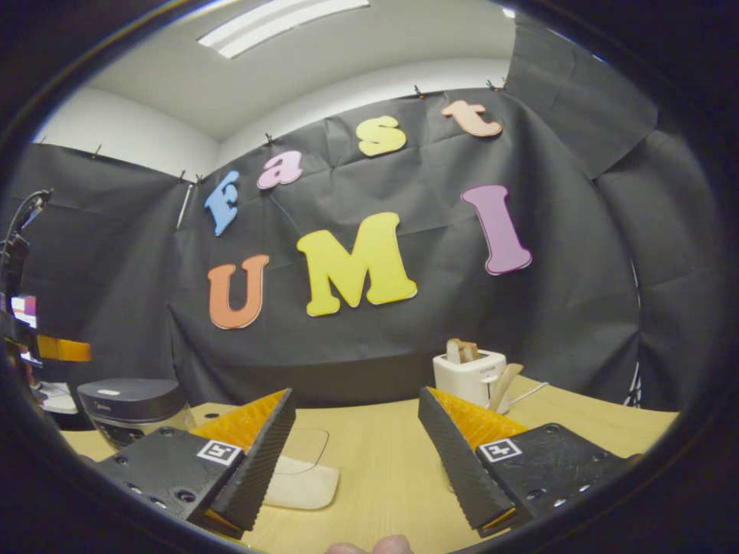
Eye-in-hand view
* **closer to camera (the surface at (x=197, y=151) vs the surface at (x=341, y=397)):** The surface at (x=341, y=397).
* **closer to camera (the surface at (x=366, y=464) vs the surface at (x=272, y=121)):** The surface at (x=366, y=464).
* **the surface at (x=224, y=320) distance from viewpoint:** 86.7 centimetres.
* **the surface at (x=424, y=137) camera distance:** 85.3 centimetres.
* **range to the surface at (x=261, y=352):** 78.9 centimetres.
